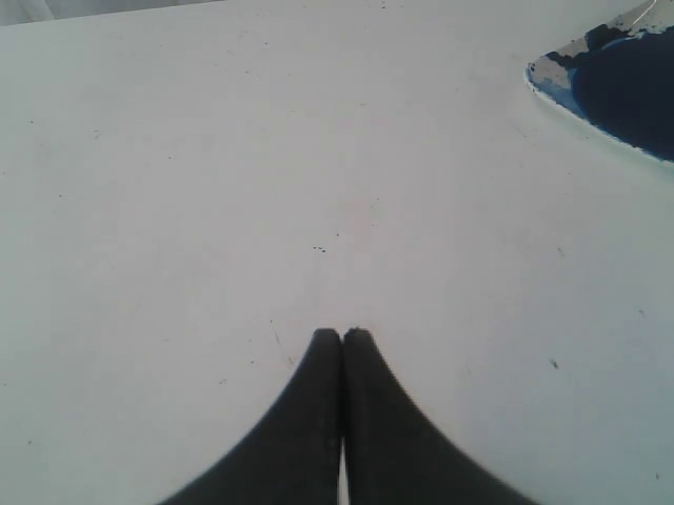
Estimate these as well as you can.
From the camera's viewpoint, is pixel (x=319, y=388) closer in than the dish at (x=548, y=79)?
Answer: yep
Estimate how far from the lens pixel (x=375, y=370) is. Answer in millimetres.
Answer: roughly 96 millimetres
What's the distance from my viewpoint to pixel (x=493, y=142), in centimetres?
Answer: roughly 39.9 centimetres
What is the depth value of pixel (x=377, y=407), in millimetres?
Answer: roughly 83 millimetres
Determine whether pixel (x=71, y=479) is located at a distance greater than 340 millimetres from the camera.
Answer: nope
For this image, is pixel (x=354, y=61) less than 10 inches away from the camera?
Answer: nope
